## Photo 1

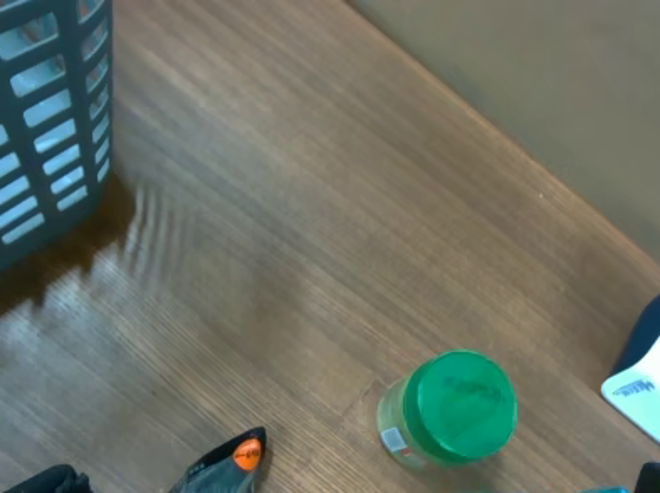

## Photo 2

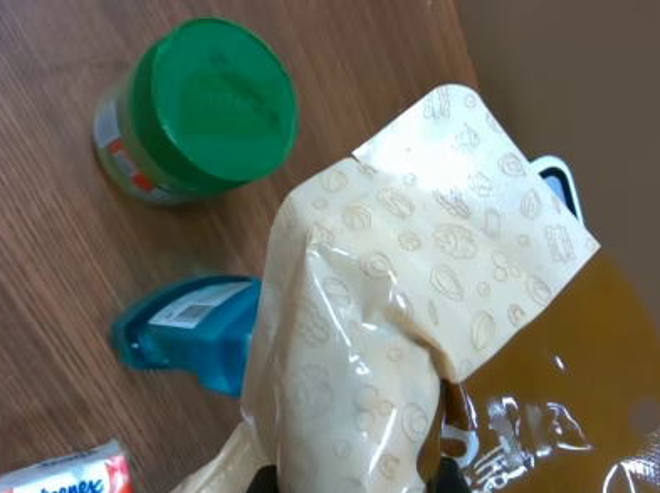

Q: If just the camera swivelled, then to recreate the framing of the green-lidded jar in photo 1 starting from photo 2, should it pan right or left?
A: Left.
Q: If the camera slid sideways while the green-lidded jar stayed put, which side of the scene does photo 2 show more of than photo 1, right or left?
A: Right.
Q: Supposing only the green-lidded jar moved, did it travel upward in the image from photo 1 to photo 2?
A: Yes.
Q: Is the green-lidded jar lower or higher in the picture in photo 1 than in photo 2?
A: Lower.
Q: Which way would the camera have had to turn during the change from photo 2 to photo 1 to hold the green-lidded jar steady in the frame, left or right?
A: Right.
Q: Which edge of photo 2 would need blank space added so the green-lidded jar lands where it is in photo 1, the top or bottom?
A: Top.
